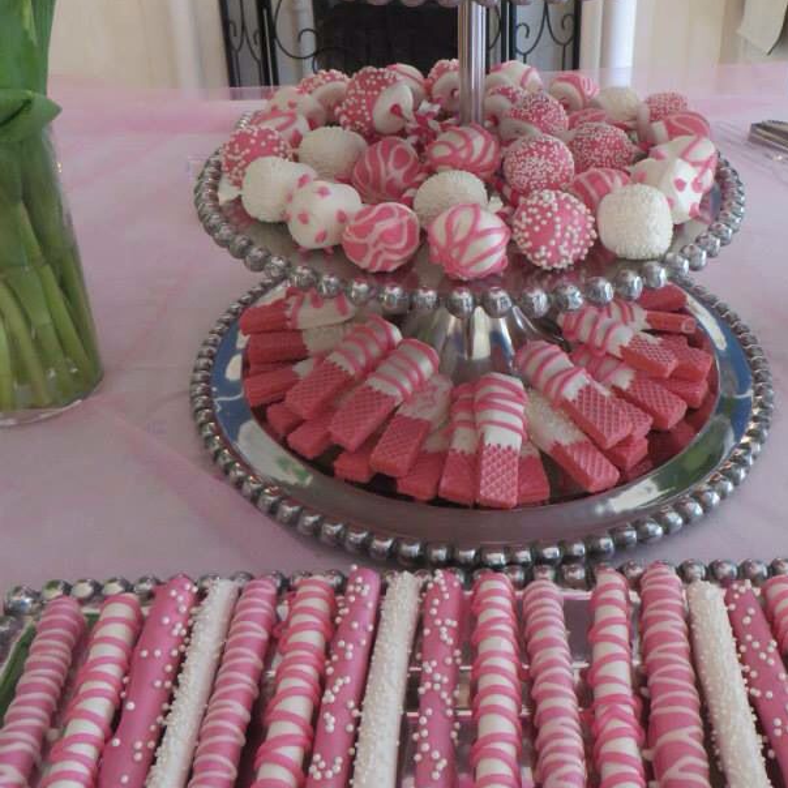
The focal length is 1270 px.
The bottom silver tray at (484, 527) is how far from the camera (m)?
approximately 0.757 metres
